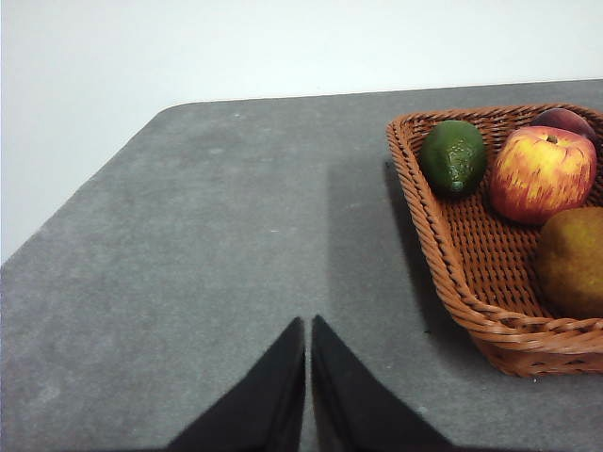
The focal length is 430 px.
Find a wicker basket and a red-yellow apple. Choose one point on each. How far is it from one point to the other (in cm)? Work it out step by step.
Wicker basket: at (478, 253), depth: about 31.3 cm
Red-yellow apple: at (545, 165), depth: about 29.8 cm
Gap across the image: about 7.4 cm
Depth gap = 31.3 - 29.8 = 1.5 cm
Straight-line distance = sqrt(gap across the image^2 + depth gap^2) = sqrt(7.4^2 + 1.5^2) = 7.6 cm
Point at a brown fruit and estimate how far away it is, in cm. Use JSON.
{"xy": [570, 245], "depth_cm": 24.1}
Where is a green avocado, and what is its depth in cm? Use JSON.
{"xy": [453, 162], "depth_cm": 35.0}
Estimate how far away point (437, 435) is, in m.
0.070
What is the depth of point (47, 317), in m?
0.303
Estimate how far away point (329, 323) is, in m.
0.280
